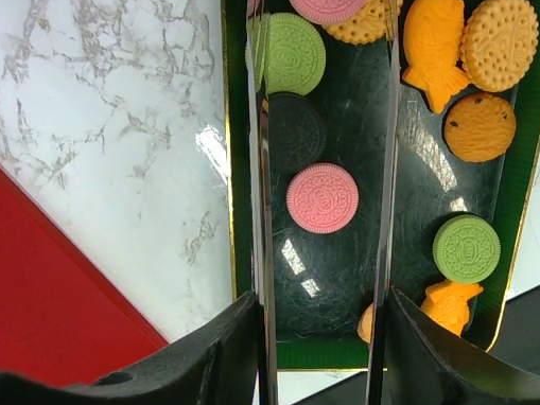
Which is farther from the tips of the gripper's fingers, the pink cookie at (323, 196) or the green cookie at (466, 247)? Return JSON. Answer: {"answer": "green cookie"}
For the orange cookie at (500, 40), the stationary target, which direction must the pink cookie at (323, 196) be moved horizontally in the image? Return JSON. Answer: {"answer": "right"}
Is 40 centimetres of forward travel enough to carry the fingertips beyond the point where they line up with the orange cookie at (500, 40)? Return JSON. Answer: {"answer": true}
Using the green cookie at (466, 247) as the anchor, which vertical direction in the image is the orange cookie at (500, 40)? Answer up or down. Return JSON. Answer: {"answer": "up"}
